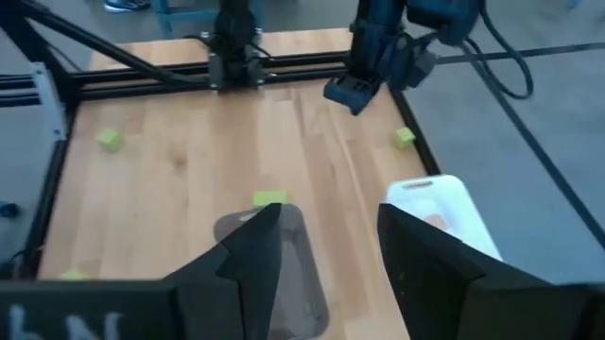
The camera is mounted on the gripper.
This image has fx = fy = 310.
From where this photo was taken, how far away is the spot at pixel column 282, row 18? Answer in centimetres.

It's roughly 222.3 cm from the lens.

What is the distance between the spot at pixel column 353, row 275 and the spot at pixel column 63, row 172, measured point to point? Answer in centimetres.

About 58.3 cm, straight-line.

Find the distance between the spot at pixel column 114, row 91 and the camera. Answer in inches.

The camera is 27.2 in from the spot at pixel column 114, row 91.

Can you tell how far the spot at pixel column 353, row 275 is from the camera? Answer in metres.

Depth: 0.522 m.

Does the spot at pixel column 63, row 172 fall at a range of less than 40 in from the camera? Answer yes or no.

yes

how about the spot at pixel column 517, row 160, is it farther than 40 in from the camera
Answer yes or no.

yes

